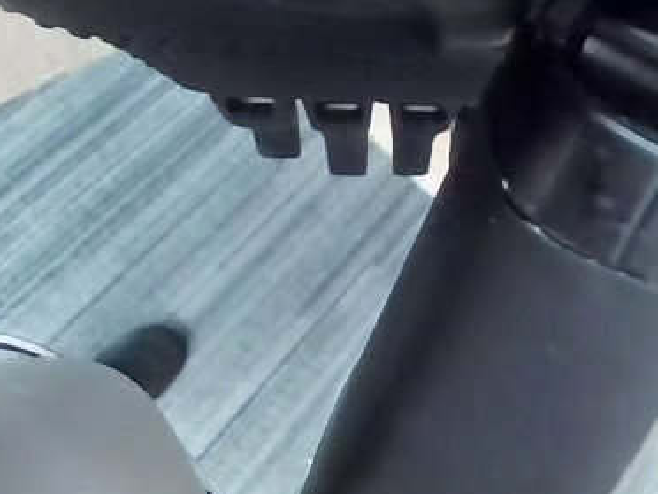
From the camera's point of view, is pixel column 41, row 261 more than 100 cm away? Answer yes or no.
No

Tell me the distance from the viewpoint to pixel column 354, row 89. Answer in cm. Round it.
8 cm

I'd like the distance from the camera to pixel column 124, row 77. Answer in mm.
624 mm

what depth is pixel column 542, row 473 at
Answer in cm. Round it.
6 cm

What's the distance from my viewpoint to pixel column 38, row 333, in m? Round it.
0.57 m

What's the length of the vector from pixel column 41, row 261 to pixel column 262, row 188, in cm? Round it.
22 cm

